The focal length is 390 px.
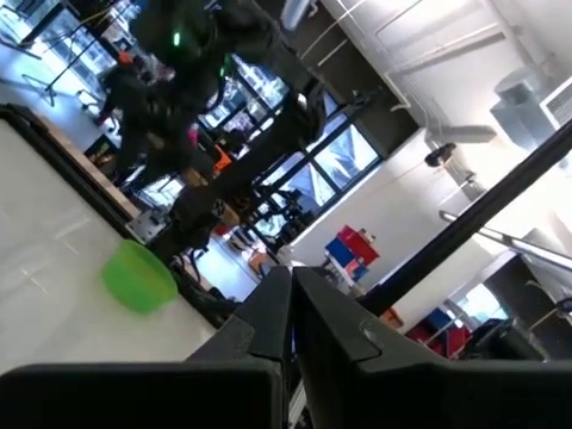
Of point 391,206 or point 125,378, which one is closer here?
point 125,378

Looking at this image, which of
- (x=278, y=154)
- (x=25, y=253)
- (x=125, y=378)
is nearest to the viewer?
(x=125, y=378)

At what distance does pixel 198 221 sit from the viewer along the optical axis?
2.224 ft

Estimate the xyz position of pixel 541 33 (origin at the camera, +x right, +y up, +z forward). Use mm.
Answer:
(1443, 1025, 2299)

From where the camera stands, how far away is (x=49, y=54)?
266.1cm

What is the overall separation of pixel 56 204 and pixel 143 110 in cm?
21.9

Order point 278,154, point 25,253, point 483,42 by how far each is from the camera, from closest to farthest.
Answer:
point 25,253 < point 278,154 < point 483,42

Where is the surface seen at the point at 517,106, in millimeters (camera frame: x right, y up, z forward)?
(1410, 660, 2466)

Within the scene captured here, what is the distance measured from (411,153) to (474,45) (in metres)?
1.308

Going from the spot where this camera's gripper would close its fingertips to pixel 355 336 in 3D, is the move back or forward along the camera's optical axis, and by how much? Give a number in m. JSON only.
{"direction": "back", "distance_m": 0.043}

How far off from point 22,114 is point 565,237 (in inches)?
153.49

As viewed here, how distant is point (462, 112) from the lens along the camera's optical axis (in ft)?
11.081

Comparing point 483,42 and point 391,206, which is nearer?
point 483,42

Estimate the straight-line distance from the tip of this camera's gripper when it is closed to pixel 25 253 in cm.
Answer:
42.6

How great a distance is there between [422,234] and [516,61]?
185.8cm

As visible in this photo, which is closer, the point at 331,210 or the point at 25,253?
the point at 25,253

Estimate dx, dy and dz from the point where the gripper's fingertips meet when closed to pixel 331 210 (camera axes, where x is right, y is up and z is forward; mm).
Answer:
(436, 60, 3712)

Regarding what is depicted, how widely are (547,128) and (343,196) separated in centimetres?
176.8

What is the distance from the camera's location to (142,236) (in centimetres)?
67.4

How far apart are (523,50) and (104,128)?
2.807 m

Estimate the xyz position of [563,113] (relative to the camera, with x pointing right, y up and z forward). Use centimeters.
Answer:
(159.4, 58.2, 234.9)

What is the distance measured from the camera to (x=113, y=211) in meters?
0.656

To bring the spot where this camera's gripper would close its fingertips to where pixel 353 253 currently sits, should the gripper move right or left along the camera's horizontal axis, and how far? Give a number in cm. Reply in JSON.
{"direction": "right", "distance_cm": 60.6}

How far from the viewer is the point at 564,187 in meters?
2.987

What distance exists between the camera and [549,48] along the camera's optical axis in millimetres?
2323

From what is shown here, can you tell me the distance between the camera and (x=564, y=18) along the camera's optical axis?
7.037ft

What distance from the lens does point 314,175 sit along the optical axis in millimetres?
3784
